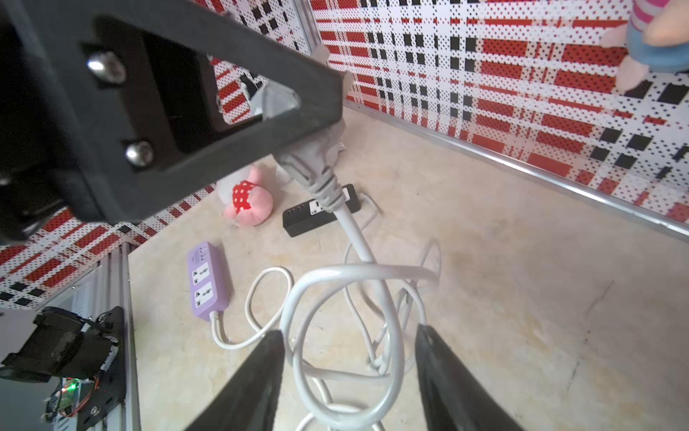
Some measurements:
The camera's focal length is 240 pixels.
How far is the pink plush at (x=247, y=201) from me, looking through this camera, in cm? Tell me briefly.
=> Roughly 51.5 centimetres from the viewpoint.
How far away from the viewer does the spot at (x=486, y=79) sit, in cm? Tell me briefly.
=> 44.0 centimetres or so.
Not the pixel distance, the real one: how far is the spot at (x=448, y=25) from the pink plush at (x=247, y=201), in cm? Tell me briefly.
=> Looks like 49.4 centimetres.
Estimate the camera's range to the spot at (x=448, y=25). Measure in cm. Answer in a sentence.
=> The camera is 42.8 centimetres from the spot at (x=448, y=25).
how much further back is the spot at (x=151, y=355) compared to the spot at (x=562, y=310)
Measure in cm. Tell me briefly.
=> About 12.9 centimetres further away.
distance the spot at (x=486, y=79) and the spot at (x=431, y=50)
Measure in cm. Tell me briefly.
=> Best guess: 12.3 centimetres.
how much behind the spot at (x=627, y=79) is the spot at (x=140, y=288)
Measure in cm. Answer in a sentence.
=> Depth difference is 31.4 centimetres.
